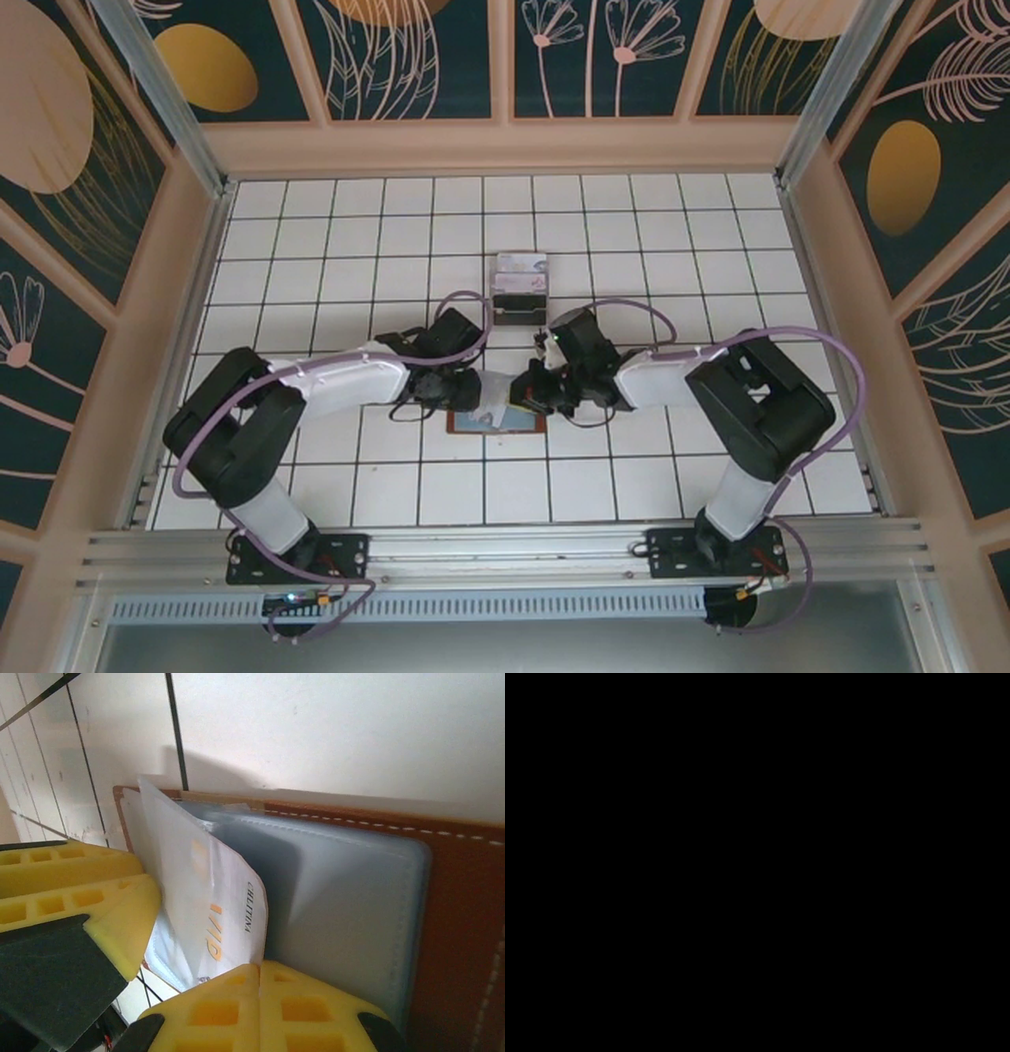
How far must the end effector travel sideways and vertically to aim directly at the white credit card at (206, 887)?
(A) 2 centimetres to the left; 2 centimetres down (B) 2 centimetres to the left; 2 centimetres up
(B)

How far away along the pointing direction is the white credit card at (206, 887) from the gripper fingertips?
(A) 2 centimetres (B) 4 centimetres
(A)

